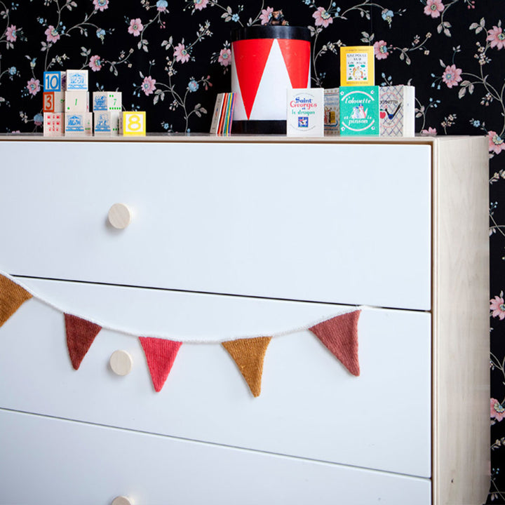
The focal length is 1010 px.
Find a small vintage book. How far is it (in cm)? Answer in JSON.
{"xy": [397, 111], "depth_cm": 151.8}
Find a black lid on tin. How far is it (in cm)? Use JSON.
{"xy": [271, 33], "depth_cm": 165.5}
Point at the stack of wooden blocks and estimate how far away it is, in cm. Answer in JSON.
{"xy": [78, 109], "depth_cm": 172.3}
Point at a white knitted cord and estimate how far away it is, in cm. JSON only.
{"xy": [182, 341], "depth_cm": 151.0}
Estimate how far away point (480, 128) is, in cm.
171.9
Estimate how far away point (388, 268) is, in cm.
139.2
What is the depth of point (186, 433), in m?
1.53
